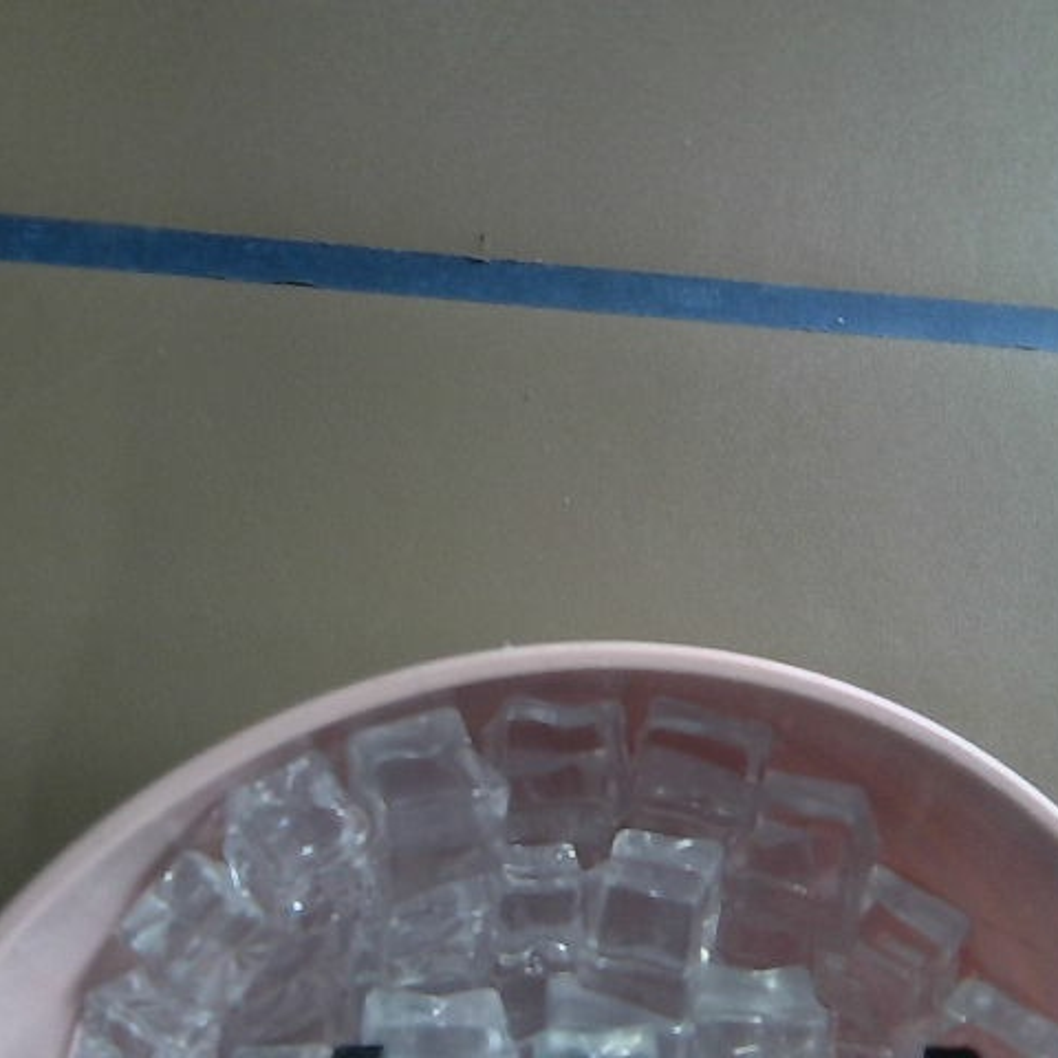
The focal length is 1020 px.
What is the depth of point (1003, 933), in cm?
18.2
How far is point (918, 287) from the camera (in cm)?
24.2
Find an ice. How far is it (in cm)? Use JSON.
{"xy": [796, 871], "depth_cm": 18.7}
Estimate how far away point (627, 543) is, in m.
0.235
